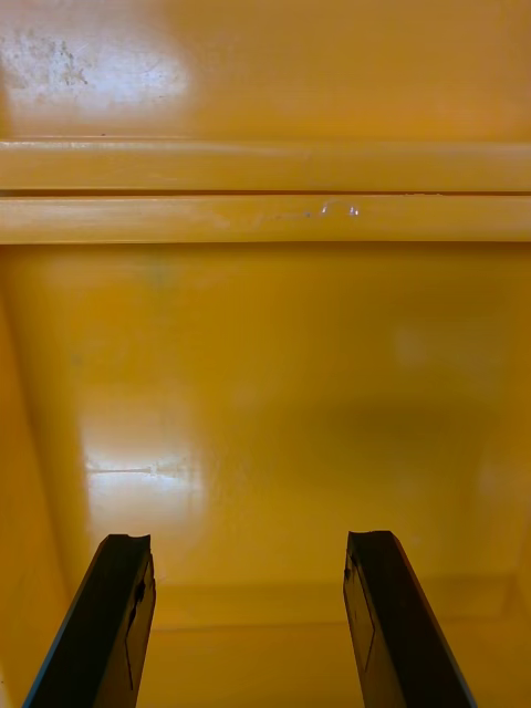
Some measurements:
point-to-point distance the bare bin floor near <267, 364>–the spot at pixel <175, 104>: 129 millimeters
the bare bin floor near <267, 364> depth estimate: 231 millimeters
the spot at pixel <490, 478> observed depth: 261 millimeters
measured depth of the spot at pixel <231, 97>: 186 millimeters
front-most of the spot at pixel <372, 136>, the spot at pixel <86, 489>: The spot at pixel <372, 136>
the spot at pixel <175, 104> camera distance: 186 millimeters
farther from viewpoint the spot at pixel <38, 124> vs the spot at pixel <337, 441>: The spot at pixel <337, 441>
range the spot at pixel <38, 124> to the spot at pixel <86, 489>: 194 millimeters
